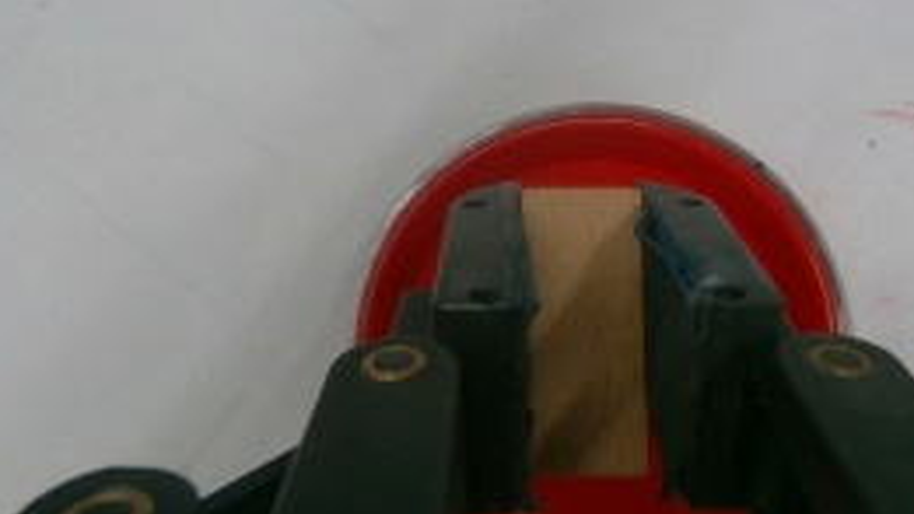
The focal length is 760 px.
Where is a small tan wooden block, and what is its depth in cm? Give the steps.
Location: (590, 431)
Endpoints: (580, 192), (590, 475)
Span in pixels = sqrt((590 - 580)**2 + (475 - 192)**2) = 283 px
Real span ~ 3.6 cm
Distance = focal length * real span / span in pixels = 760 * 3.6 / 283 = 9.7 cm
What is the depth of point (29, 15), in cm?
15.1
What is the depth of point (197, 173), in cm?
14.4
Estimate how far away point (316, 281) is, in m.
0.140
